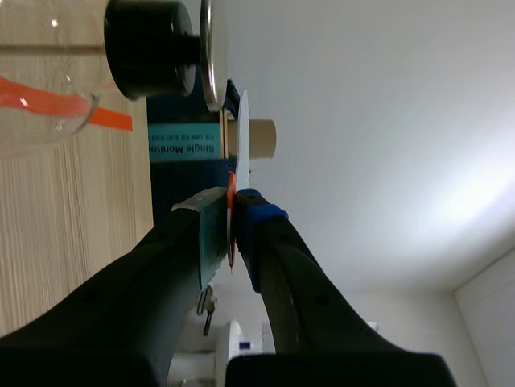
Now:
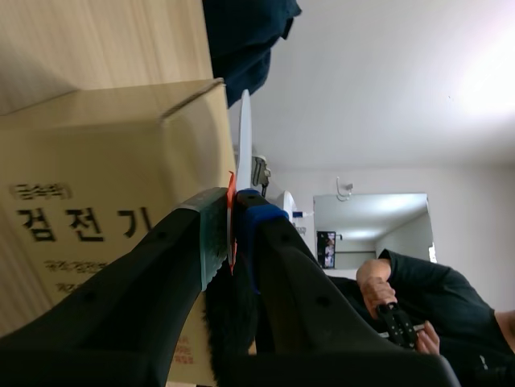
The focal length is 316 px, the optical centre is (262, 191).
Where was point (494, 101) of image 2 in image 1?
[425, 238]
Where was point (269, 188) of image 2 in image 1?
[215, 314]
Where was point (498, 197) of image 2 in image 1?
[442, 325]
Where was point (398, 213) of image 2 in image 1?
hidden
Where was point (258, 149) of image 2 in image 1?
hidden
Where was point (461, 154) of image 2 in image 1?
[403, 282]
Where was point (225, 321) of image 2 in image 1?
out of view
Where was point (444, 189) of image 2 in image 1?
[391, 316]
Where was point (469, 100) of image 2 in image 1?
[404, 236]
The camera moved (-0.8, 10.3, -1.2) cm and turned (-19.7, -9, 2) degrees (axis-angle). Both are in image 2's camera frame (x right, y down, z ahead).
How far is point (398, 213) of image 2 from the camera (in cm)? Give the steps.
In image 1: hidden, so can't triangulate
Estimated depth ≈ 263.0 cm
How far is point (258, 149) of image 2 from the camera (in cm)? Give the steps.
In image 1: hidden, so can't triangulate
Estimated depth ≈ 225.2 cm
